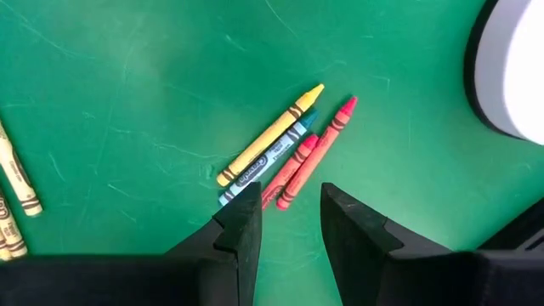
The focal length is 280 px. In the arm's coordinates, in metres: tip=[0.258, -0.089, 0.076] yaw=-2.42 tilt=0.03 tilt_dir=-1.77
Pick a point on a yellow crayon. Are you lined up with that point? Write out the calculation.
Yellow crayon: pixel (304, 102)
Spot straight below the gripper: (282, 138)
Gap right in the picture ≈ 0.014 m
Gap up in the picture ≈ 0.024 m
Picture right, in the arm's axes = (cos(yaw), sin(yaw)) = (cos(-2.42), sin(-2.42)) = (-0.751, -0.661)
Picture up, in the arm's axes = (-sin(yaw), cos(yaw)) = (0.661, -0.751)
Move = gap right × picture right + gap up × picture up = 0.014 × (-0.751, -0.661) + 0.024 × (0.661, -0.751) = (0.005, -0.027) m
New position = tip + move = (0.258, -0.089) + (0.005, -0.027) = (0.263, -0.116) m
Distance to move = √(0.005² + (-0.027)²) = 0.027 m
Lined up (within 0.02 m)? 0.027 ≥ 0.02, so no
